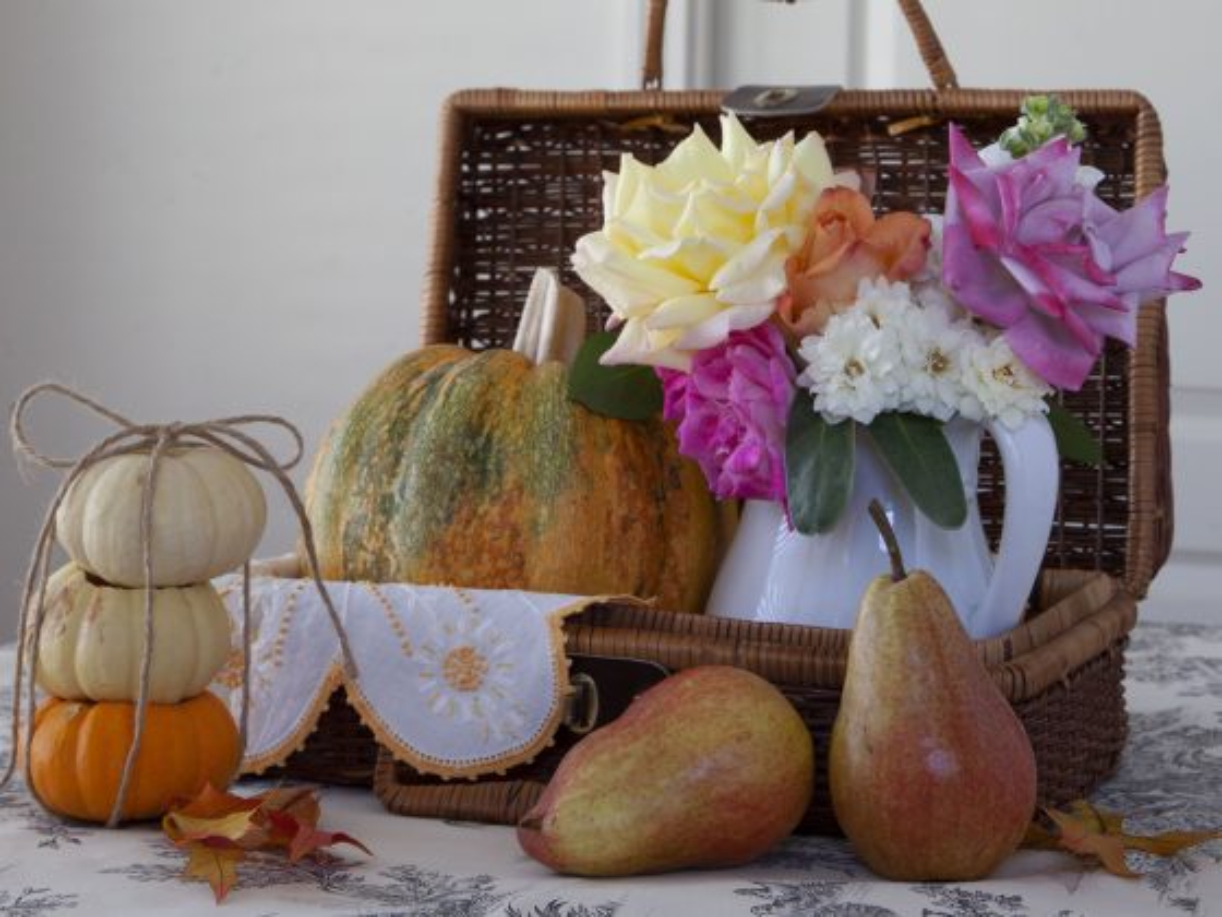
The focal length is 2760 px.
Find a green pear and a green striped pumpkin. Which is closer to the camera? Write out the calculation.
Green pear: pixel (926, 741), depth ≈ 92.4 cm
Green striped pumpkin: pixel (507, 485), depth ≈ 113.2 cm
Compare the depths: 92.4 < 113.2
Closer to the camera: green pear
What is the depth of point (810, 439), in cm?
103.4
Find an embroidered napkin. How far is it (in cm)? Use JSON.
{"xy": [404, 669], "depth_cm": 105.7}
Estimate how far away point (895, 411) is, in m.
1.032
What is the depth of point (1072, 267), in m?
1.021
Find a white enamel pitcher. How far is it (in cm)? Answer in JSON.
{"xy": [860, 551], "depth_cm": 105.2}
